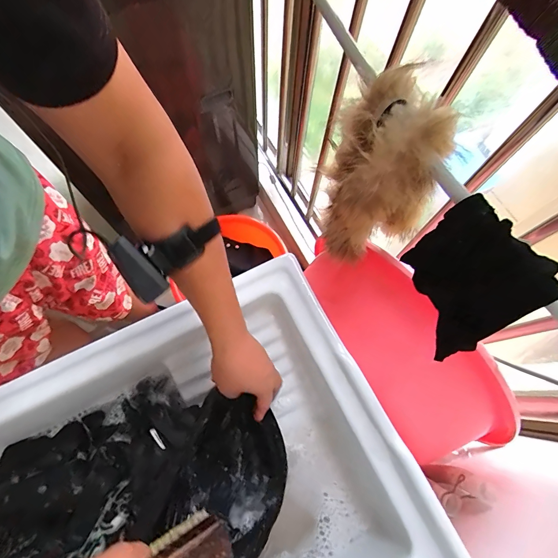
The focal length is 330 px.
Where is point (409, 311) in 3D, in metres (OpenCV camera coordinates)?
(0.207, 0.051, 0.522)

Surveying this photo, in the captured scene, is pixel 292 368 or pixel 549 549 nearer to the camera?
pixel 292 368

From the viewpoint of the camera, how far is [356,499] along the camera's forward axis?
1.621ft

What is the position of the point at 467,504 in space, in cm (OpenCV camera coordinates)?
(33.1, 39.6, 57.8)

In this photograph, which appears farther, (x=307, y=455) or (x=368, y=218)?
(x=307, y=455)

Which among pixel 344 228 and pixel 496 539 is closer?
pixel 344 228

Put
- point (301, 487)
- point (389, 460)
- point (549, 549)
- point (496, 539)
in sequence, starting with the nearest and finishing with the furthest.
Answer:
point (389, 460), point (301, 487), point (549, 549), point (496, 539)

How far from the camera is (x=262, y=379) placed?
0.41m

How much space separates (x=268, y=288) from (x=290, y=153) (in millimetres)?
814

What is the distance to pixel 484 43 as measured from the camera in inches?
17.36

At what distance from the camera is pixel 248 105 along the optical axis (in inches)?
42.44

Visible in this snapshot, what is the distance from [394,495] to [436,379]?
170 mm

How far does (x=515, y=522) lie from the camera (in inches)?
25.83

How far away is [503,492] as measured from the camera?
665mm

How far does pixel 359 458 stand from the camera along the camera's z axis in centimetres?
51.4

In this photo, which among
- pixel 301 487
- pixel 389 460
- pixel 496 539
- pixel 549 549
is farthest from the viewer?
pixel 496 539

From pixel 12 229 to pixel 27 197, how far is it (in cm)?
5.8

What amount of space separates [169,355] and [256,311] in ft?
0.51

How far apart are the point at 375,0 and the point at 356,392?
27.01 inches

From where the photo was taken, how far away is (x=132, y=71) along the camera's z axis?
11.20 inches

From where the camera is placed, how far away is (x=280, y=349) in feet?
1.77

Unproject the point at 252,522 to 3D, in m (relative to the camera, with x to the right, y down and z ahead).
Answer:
(-0.038, 0.351, 0.474)

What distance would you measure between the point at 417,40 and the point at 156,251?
680mm
